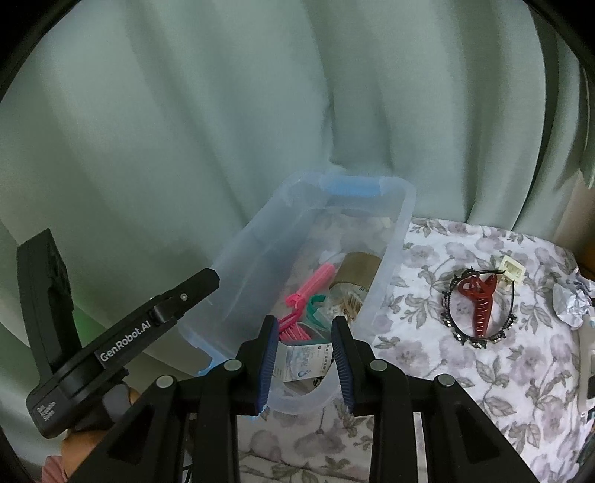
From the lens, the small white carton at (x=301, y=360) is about 23.1 cm away.
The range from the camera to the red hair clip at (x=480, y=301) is 26.0 cm.
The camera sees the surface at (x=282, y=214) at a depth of 36.3 cm.
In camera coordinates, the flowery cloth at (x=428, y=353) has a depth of 26.8 cm.
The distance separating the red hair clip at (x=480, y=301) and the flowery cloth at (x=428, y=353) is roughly 11.2 cm.
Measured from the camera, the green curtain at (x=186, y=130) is 26.9 cm away.
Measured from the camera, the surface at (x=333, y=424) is 24.8 cm away.
